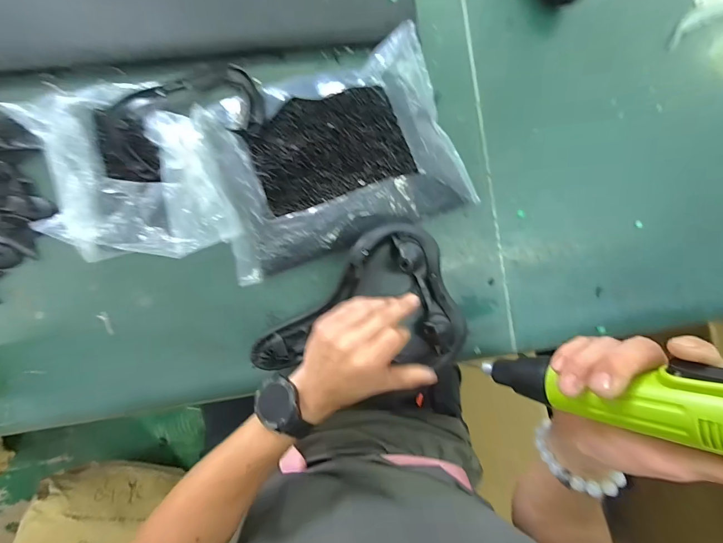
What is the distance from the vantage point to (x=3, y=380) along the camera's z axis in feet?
1.417

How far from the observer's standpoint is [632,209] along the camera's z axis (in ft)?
1.561

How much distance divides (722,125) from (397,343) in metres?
0.555

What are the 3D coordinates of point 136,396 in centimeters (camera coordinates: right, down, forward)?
(-29.8, 16.5, 45.9)

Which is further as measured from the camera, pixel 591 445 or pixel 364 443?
pixel 364 443

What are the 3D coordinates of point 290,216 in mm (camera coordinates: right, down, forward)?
(-86, -67, 423)

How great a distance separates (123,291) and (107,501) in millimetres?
773

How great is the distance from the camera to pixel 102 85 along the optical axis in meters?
0.431

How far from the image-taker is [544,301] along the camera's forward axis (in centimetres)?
46.5

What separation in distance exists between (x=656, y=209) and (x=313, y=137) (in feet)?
1.526

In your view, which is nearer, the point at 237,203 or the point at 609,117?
the point at 237,203

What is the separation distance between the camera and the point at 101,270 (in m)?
0.437

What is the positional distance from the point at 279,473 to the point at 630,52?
730 millimetres

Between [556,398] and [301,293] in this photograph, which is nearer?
[556,398]

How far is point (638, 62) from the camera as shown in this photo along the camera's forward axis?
0.483 meters

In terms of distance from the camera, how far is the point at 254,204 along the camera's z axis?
0.428 meters

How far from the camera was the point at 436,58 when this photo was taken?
45.6 cm

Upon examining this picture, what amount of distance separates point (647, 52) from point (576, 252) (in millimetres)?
296

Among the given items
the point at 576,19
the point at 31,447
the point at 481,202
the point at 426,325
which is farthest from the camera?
the point at 31,447

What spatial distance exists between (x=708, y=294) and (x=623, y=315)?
0.445ft

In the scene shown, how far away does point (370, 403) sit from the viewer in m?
0.504

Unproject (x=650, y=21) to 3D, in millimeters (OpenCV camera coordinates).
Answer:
(394, -340, 476)

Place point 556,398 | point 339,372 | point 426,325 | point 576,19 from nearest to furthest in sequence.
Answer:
point 556,398, point 339,372, point 426,325, point 576,19
